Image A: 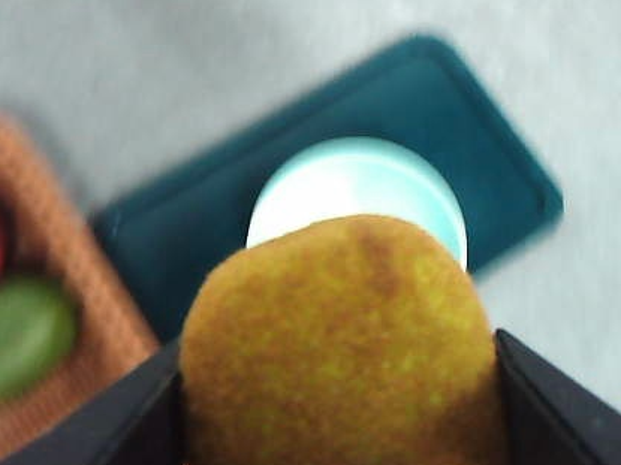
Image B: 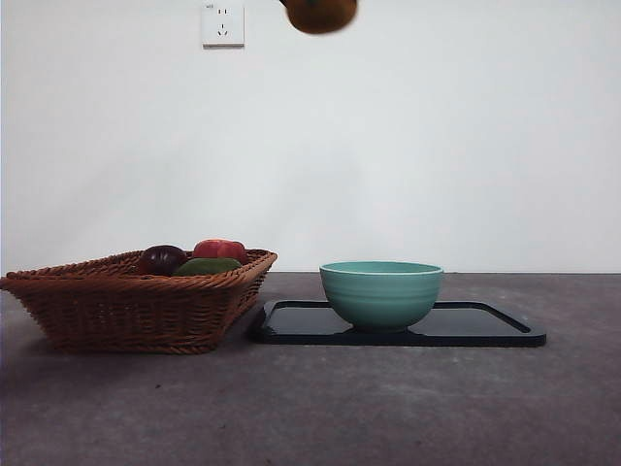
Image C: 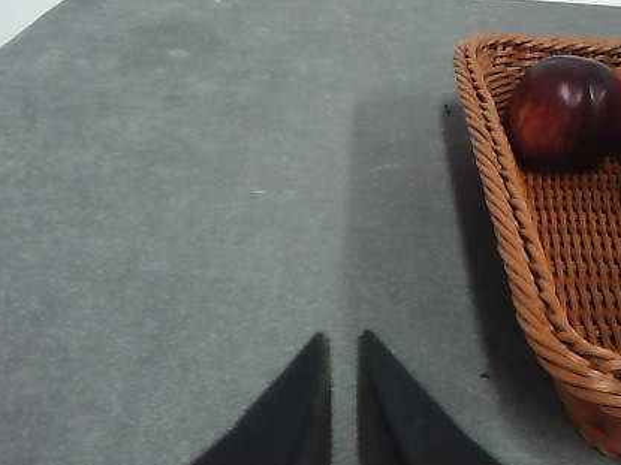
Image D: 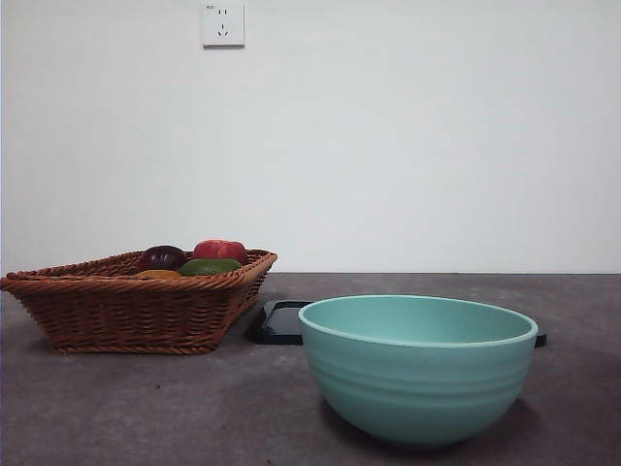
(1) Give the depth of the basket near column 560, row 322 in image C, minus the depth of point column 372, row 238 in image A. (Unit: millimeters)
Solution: 102
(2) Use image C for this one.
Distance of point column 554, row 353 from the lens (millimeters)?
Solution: 203
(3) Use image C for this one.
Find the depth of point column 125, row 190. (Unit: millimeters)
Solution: 374
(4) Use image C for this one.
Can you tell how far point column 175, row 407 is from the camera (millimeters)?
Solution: 258
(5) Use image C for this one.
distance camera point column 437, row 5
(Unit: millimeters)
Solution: 660
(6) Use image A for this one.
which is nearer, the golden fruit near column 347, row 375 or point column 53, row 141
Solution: golden fruit near column 347, row 375
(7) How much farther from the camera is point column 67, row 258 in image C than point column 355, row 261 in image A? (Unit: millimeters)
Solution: 220
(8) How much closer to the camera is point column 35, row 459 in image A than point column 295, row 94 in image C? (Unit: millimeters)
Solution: 394
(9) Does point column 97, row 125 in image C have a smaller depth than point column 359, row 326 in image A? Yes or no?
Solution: No.
